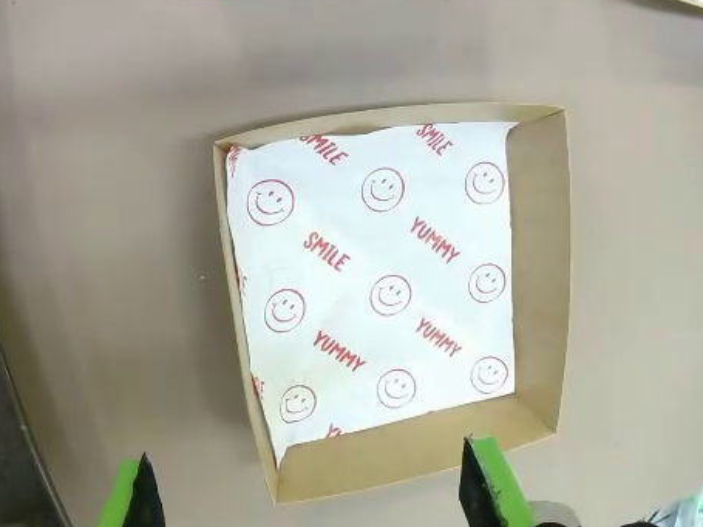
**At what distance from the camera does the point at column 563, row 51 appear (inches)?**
Somewhere near 8.8 in.

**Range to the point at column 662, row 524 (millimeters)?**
It's 558 mm away.

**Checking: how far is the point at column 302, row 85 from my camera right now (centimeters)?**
20.0 cm.

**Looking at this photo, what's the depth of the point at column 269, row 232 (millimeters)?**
The depth is 208 mm.

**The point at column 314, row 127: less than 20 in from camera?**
Yes

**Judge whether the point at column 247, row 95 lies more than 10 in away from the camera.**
No

